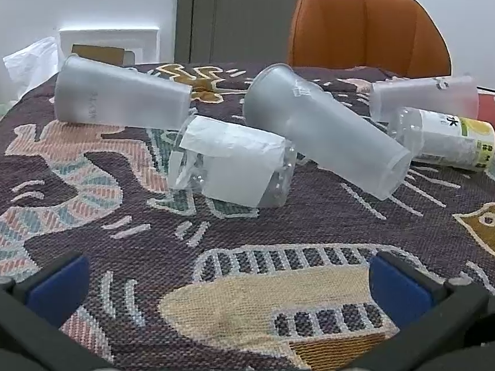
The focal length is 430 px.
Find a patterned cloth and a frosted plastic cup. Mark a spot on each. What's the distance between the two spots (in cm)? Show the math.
Patterned cloth: at (196, 281), depth ≈ 28.6 cm
Frosted plastic cup: at (288, 106), depth ≈ 43.9 cm
Gap in the image plane ≈ 16.1 cm
Depth gap = 43.9 − 28.6 = 15.3 cm
Total distance = √(gap in the image plane² + depth gap²) = √(16.1² + 15.3²) = 22.2 cm
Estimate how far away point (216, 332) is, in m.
0.248
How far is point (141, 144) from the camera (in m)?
0.449
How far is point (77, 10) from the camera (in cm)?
169.3
